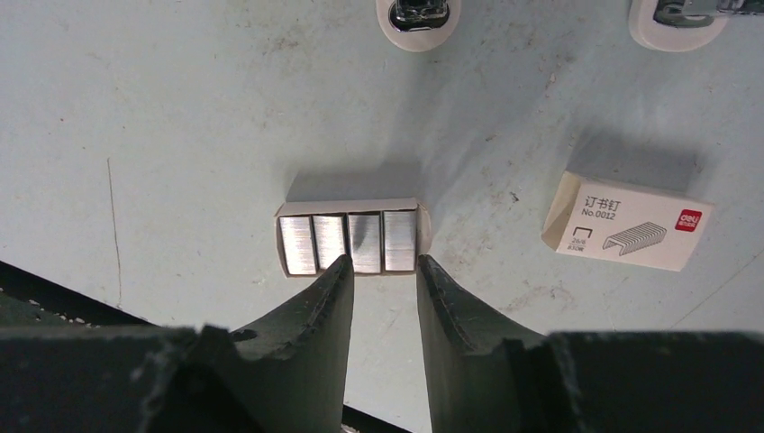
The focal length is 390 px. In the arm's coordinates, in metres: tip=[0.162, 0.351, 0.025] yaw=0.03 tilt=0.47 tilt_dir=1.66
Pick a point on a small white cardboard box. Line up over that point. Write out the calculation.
Small white cardboard box: at (624, 223)
Spot straight below the gripper: (384, 245)
Error right in the picture ≈ 0.091 m
Error up in the picture ≈ 0.014 m
Picture right, in the arm's axes = (cos(yaw), sin(yaw)) = (cos(0.03), sin(0.03)) = (1.000, 0.030)
Picture up, in the arm's axes = (-sin(yaw), cos(yaw)) = (-0.030, 1.000)
Move = error right · picture right + error up · picture up = 0.091 · (1.000, 0.030) + 0.014 · (-0.030, 1.000) = (0.091, 0.017) m
Target = tip + move = (0.162, 0.351) + (0.091, 0.017) = (0.253, 0.368) m
Length of the move = √(0.091² + 0.017²) = 0.093 m
Lined up already (within 0.02 m)? 0.093 ≥ 0.02, so no
